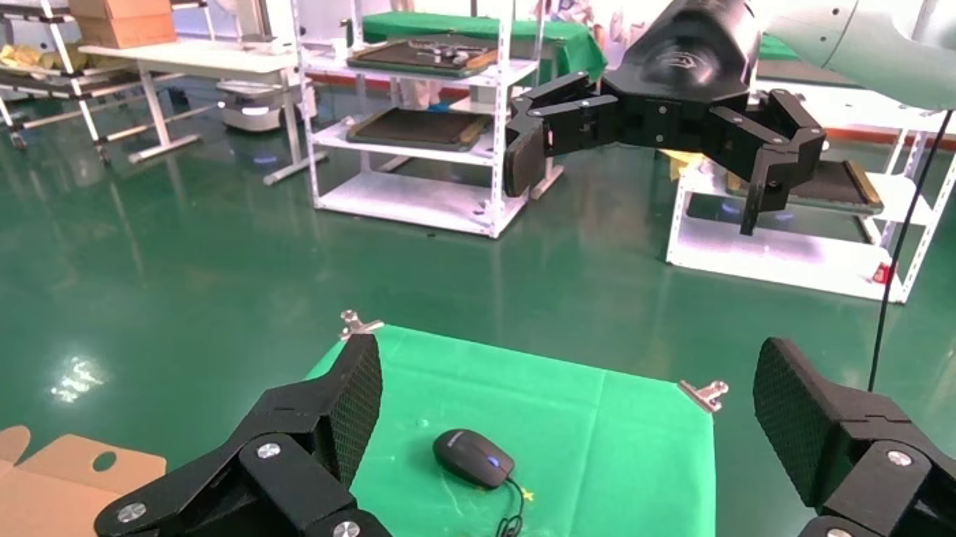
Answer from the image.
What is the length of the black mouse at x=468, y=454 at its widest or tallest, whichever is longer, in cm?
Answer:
about 9.7cm
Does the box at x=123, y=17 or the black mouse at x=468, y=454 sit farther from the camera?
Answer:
the box
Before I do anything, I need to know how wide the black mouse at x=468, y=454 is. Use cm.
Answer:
about 5.2cm
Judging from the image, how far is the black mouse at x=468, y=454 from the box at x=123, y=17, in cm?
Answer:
about 315.5cm
